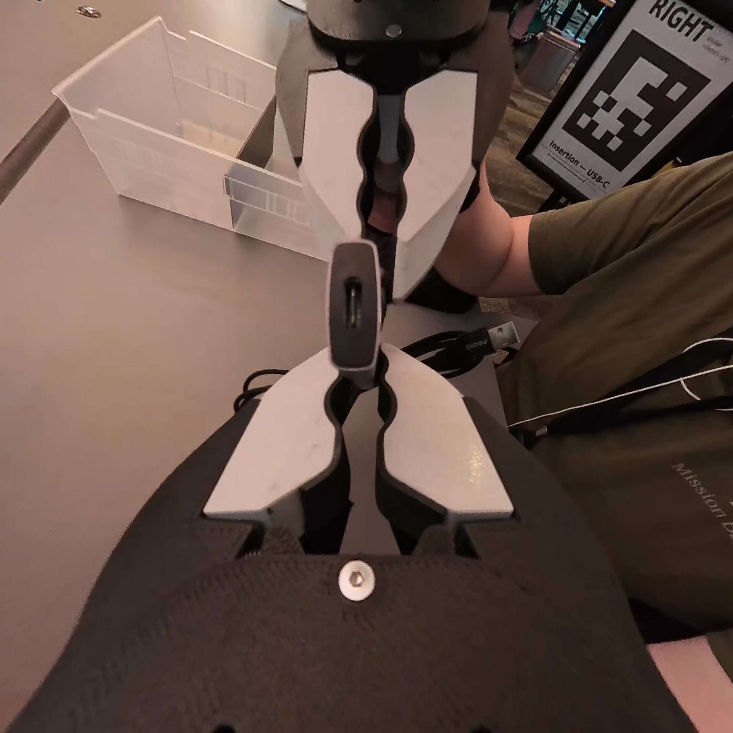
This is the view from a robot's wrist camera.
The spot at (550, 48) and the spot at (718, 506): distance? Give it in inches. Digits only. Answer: 177.3
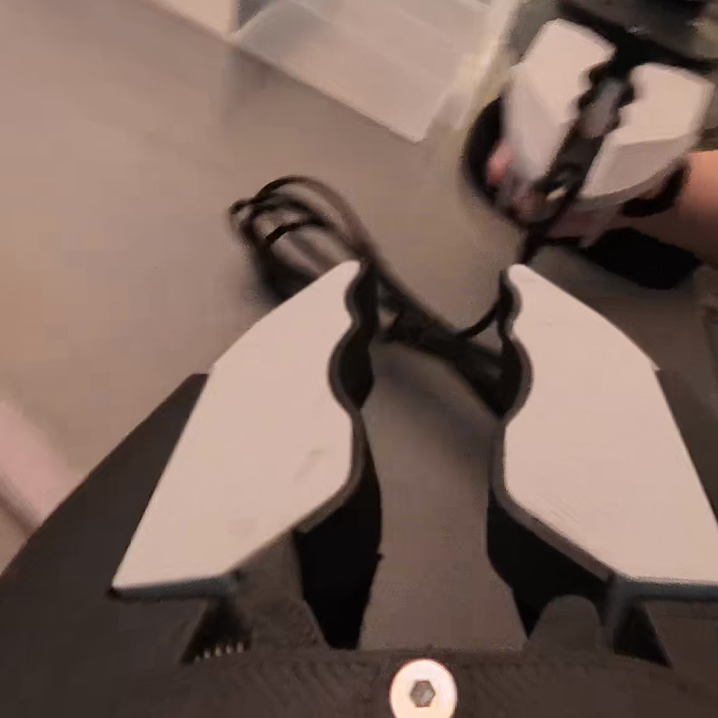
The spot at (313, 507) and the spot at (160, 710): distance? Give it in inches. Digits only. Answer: 1.0
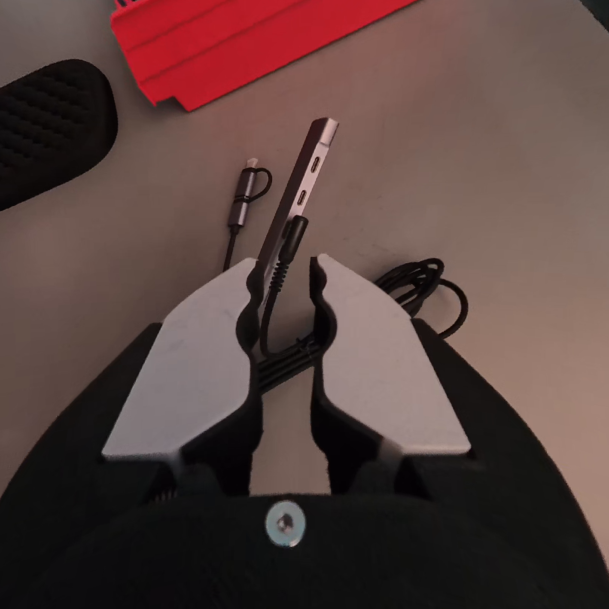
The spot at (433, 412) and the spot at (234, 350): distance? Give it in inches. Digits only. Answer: 1.8
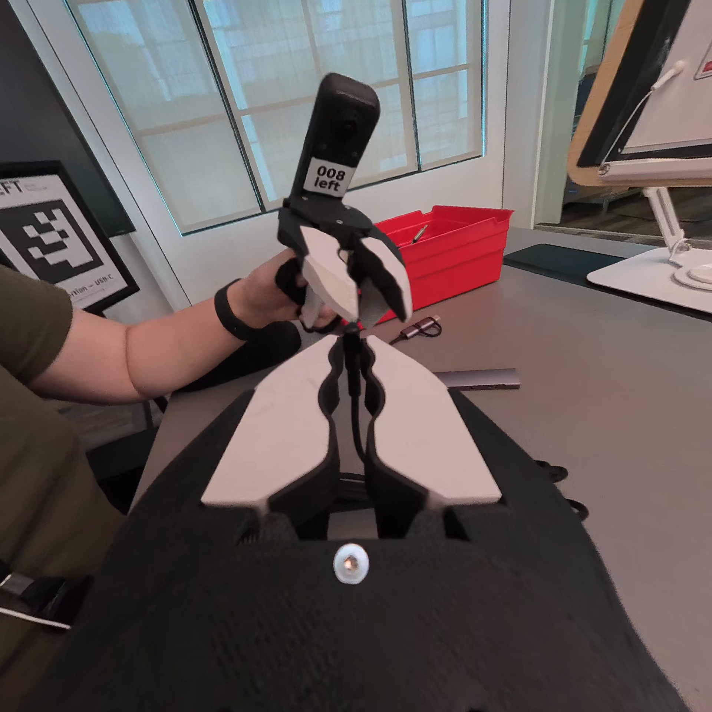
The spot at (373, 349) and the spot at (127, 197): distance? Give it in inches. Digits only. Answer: 115.8
